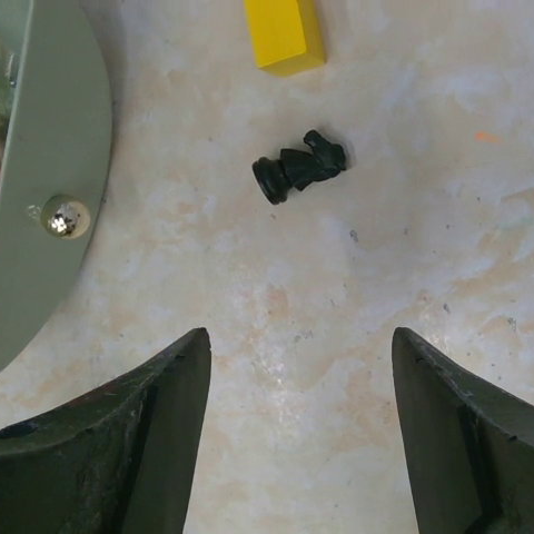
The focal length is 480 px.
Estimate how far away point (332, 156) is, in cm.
22.6
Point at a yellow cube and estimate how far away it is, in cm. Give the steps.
Pixel: (295, 39)
Edges: (251, 41), (319, 28)
Apparent size = √((319 − 251)² + (41 − 28)²) = 69 px
Real size ≈ 3.1 cm
Distance = focal length × real size ÷ apparent size = 480 × 3.1 ÷ 69 = 21.6 cm
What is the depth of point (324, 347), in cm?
25.6
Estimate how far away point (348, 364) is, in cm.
25.2
